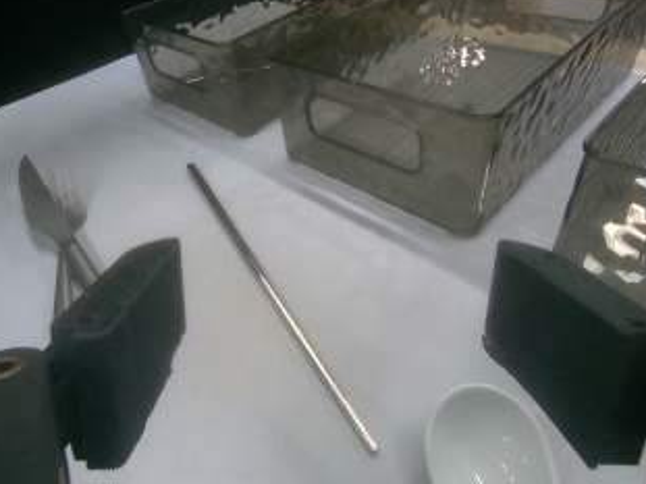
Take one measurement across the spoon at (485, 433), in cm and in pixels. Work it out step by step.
True size ≈ 4.0 cm
Edges: (426, 433), (543, 433)
Size in the image = 543 − 426 = 117 px
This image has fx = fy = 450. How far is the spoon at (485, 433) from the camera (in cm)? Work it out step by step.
Distance from the camera = focal length × true size / size in the image = 450 × 4.0 / 117 = 15.4 cm
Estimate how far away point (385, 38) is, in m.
0.360
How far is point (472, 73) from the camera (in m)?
0.393
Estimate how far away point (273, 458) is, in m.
0.180
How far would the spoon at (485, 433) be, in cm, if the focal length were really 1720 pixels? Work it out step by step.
Distance from the camera = focal length × true size / size in the image = 1720 × 4.0 / 117 = 58.8 cm
